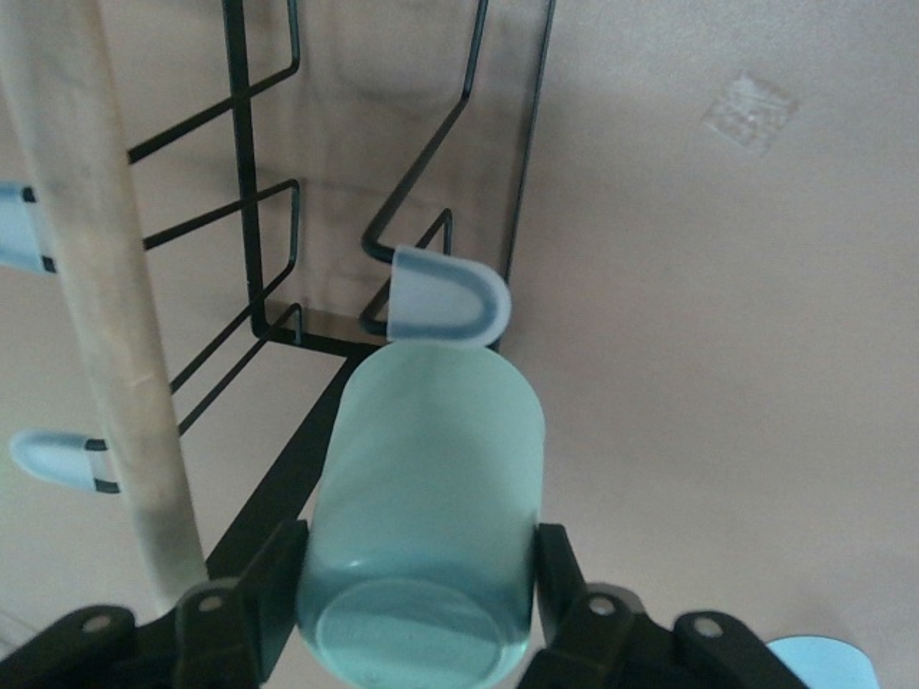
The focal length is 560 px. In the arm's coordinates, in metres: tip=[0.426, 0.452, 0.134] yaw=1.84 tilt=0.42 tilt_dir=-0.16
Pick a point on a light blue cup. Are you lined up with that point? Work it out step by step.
Light blue cup: at (417, 596)
Spot straight below the gripper: (426, 548)
Error right in the picture ≈ 0.007 m
Error up in the picture ≈ 0.026 m (measured in the arm's xy plane; from this camera angle, the point appears below the landing spot)
Picture right, in the arm's axes = (cos(yaw), sin(yaw)) = (cos(1.84), sin(1.84)) = (-0.266, 0.964)
Picture up, in the arm's axes = (-sin(yaw), cos(yaw)) = (-0.964, -0.266)
Move = error right · picture right + error up · picture up = 0.007 · (-0.266, 0.964) + 0.026 · (-0.964, -0.266) = (-0.027, 0.000) m
Target = tip + move = (0.426, 0.452) + (-0.027, 0.000) = (0.399, 0.452) m
Length of the move = √((-0.027)² + 0.000²) = 0.027 m
Lined up (within 0.02 m)? 0.027 ≥ 0.02, so no
